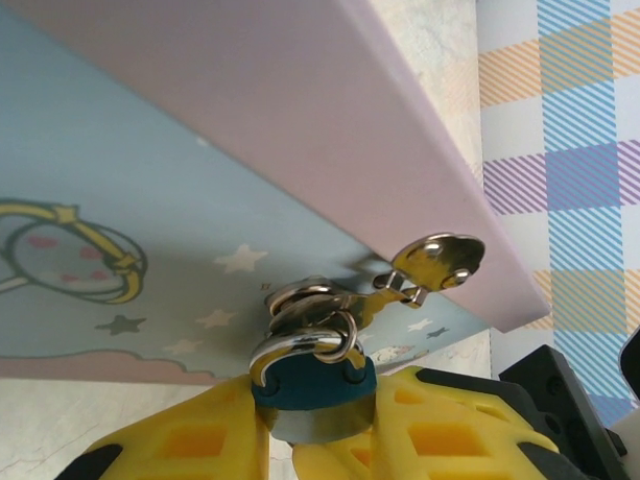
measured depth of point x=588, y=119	58.7 centimeters
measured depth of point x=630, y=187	55.8 centimeters
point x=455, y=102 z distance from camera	49.4 centimeters
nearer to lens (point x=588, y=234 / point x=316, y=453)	point x=316, y=453
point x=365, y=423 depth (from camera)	8.3 centimeters
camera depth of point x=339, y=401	7.6 centimeters
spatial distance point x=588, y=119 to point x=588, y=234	16.4 centimeters
